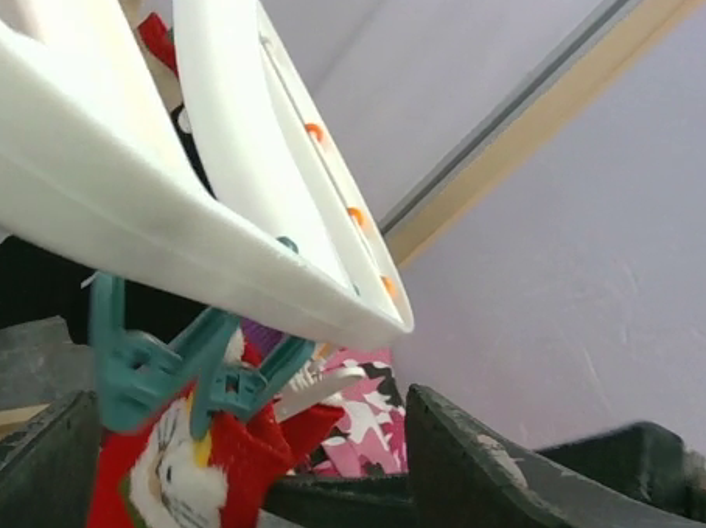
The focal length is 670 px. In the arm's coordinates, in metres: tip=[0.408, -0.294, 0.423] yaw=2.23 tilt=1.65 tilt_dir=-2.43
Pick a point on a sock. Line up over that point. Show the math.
Sock: pixel (178, 488)
Spot straight below the gripper: below the image
Error right in the image ≈ 0.021 m
Error up in the image ≈ 0.023 m
Image right, in the arm's axes = (cos(yaw), sin(yaw)) = (cos(2.23), sin(2.23)) = (-0.612, 0.790)
Image up, in the arm's axes = (-sin(yaw), cos(yaw)) = (-0.790, -0.612)
Move = error right × image right + error up × image up = 0.021 × (-0.612, 0.790) + 0.023 × (-0.790, -0.612) = (-0.031, 0.003) m
Target = tip + move = (0.408, -0.294) + (-0.031, 0.003) = (0.377, -0.291) m
Distance to move = √((-0.031)² + 0.003²) = 0.031 m
Lined up already (within 0.02 m)? 0.031 ≥ 0.02, so no
